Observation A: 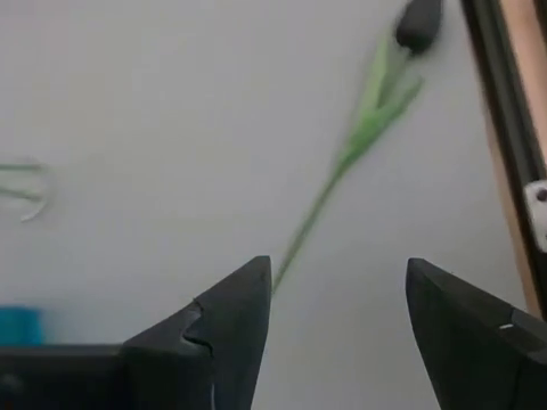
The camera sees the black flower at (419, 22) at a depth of 10.5 in.
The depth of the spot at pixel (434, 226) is 10.8 in.
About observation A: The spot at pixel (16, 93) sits 14.1 in from the camera.
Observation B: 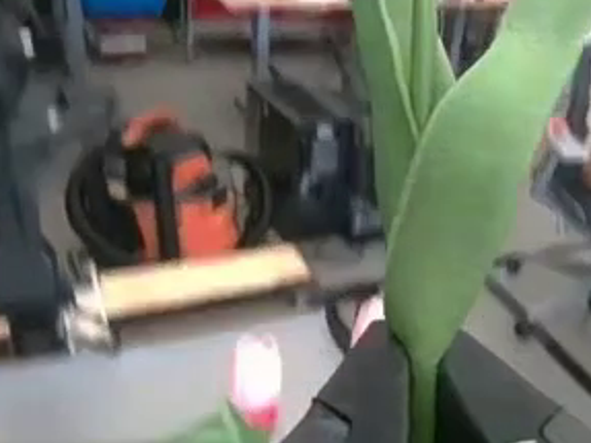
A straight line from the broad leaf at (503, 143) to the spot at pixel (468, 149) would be 0.2 in long.
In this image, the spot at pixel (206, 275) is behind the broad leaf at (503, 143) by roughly 35.7 in.
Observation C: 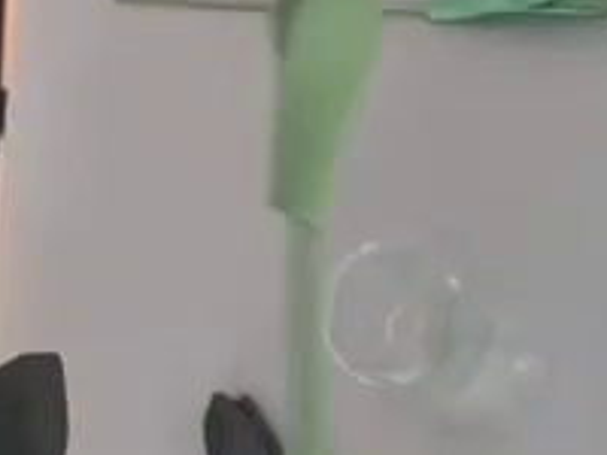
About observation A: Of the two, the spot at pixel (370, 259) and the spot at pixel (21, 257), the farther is the spot at pixel (21, 257).
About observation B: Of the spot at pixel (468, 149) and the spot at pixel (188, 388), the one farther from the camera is the spot at pixel (188, 388).
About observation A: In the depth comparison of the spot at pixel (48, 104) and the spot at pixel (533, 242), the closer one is the spot at pixel (533, 242).
